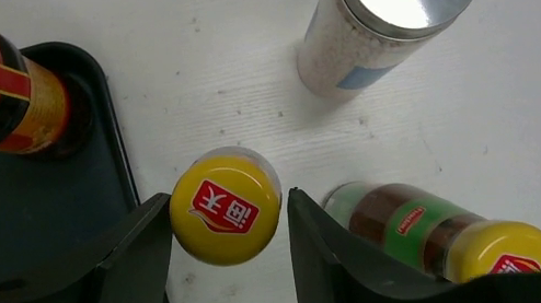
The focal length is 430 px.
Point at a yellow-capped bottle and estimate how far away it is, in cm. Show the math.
Location: (226, 199)
Edge pixels: (170, 206), (280, 206)
Apparent size = 280 − 170 = 110 px
Real size ≈ 3.4 cm
Depth = focal length × real size / apparent size = 430 × 3.4 / 110 = 13.3 cm
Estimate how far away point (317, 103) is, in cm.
32.3
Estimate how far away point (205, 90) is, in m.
0.322
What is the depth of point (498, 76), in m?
0.326
